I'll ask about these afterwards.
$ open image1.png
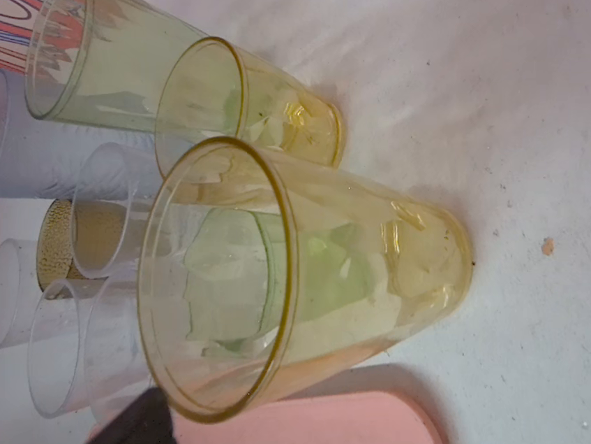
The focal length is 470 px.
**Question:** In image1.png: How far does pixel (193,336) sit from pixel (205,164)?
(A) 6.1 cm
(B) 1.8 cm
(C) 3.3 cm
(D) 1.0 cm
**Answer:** (A)

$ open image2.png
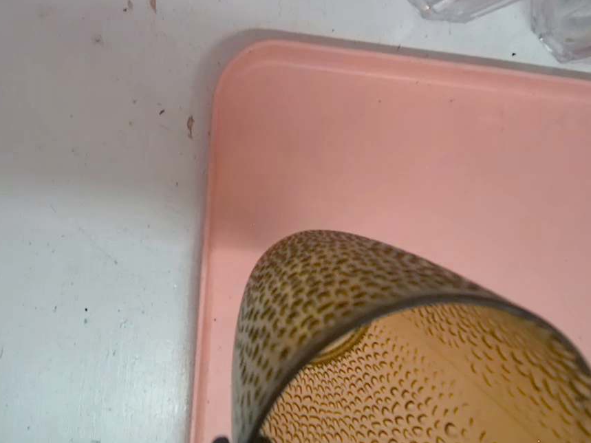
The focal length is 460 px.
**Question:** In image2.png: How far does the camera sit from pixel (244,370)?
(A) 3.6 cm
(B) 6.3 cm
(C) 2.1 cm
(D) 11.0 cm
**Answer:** (D)

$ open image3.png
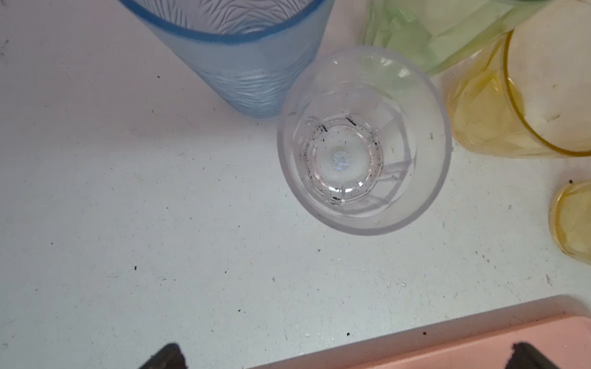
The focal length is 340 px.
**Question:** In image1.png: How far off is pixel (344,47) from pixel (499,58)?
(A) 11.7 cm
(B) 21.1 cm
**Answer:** (A)

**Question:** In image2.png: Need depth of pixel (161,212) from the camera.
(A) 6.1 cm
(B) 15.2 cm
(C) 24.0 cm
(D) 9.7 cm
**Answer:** (C)

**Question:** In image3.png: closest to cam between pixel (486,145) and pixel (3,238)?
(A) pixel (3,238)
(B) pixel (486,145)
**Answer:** (B)

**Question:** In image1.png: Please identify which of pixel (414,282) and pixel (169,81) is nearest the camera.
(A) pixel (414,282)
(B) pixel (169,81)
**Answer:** (A)

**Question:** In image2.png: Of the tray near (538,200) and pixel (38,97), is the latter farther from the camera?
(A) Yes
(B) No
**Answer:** (B)

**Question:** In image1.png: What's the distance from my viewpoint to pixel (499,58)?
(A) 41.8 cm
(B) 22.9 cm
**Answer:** (B)

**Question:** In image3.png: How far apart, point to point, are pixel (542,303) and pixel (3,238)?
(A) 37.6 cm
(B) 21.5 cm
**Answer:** (A)

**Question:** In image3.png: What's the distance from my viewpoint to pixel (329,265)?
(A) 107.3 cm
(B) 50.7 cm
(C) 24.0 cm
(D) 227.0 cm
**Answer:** (C)

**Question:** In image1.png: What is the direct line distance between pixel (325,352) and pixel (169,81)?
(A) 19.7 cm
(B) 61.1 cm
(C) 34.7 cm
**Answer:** (A)

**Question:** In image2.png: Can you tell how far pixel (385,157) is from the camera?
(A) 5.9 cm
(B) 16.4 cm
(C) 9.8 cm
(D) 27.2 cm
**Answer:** (D)

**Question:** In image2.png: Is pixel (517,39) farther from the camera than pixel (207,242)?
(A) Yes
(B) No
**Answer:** (A)

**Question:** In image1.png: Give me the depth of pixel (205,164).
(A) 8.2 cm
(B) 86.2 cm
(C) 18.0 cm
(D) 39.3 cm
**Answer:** (C)

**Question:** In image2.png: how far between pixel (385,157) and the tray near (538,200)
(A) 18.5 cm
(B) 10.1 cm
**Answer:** (B)

